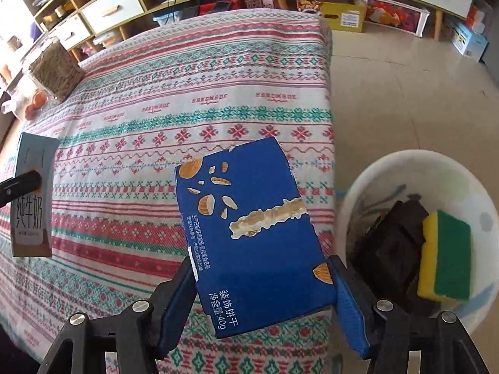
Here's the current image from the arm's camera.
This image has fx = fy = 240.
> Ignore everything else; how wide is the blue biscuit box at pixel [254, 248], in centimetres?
5.7 cm
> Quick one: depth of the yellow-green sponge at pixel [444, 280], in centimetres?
15.7 cm
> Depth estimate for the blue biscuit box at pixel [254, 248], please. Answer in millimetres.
101 mm
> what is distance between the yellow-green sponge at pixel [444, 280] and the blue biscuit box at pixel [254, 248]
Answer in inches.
7.3 in
